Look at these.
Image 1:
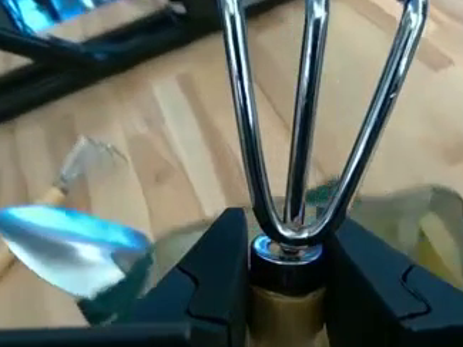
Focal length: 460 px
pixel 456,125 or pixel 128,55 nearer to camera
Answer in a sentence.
Comparing how far pixel 456,125 and pixel 128,55 are from the camera, the nearer is pixel 456,125.
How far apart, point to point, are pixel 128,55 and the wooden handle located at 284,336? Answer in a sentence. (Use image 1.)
Pixel 128,55 and the wooden handle located at 284,336 sit about 48.0 centimeters from each other.
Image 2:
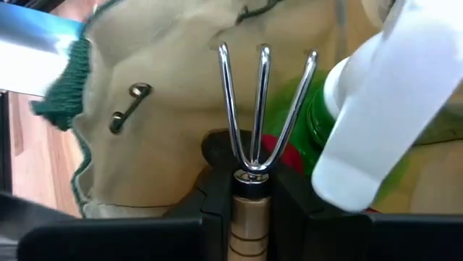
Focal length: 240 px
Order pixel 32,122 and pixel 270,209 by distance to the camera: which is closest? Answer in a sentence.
Between pixel 270,209 and pixel 32,122, the nearer to the camera turns out to be pixel 270,209.
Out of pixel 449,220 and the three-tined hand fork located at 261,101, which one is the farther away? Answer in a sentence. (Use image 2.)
Of the pair pixel 449,220 and the three-tined hand fork located at 261,101, the one farther out is the three-tined hand fork located at 261,101.
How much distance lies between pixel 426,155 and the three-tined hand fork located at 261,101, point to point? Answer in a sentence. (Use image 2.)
The three-tined hand fork located at 261,101 lies at a distance from pixel 426,155 of about 15.1 centimeters.
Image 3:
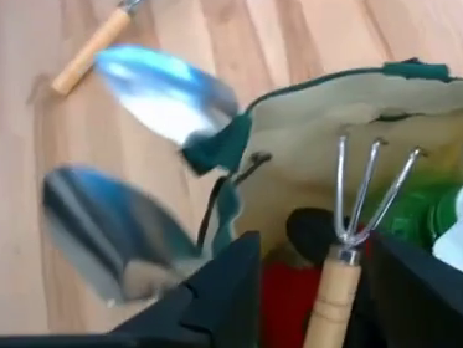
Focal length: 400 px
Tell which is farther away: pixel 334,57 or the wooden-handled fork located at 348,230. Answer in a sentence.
As for pixel 334,57 and the wooden-handled fork located at 348,230, the farther away is pixel 334,57.
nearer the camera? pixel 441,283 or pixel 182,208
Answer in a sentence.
Of pixel 441,283 and pixel 182,208, the one in front from the camera's view is pixel 441,283.
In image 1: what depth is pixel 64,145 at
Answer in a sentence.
The camera is separated from pixel 64,145 by 47.4 centimeters.
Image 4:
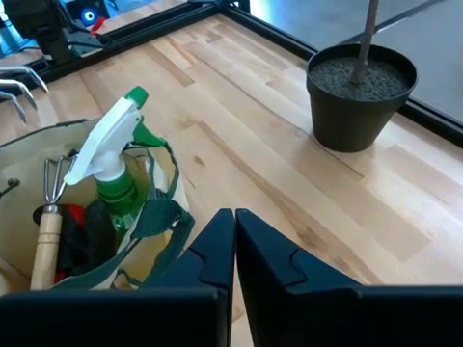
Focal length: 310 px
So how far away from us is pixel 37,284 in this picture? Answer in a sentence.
Pixel 37,284 sits 23.2 centimeters from the camera.
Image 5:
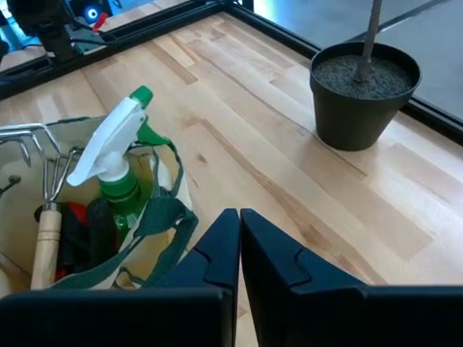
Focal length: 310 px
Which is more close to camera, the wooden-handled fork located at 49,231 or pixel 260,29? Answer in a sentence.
The wooden-handled fork located at 49,231 and pixel 260,29 differ in depth, and the closer of them is the wooden-handled fork located at 49,231.
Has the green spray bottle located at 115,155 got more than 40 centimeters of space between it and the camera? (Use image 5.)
No
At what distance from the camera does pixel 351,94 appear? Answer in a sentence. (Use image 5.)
From where the picture was taken, pixel 351,94 is about 36.5 centimeters away.
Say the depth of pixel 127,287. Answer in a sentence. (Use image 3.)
The camera sees pixel 127,287 at a depth of 16.0 centimeters.
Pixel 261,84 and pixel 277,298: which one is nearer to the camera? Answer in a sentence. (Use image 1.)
In the comparison between pixel 261,84 and pixel 277,298, the closer to the camera is pixel 277,298.
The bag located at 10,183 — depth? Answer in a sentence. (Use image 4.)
By my estimate, the bag located at 10,183 is 26.9 centimeters from the camera.
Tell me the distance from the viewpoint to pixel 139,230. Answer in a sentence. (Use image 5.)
Relative to the camera, pixel 139,230 sits at a depth of 20.8 centimeters.
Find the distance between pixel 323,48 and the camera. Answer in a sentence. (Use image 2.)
The distance from the camera to pixel 323,48 is 21.4 centimeters.
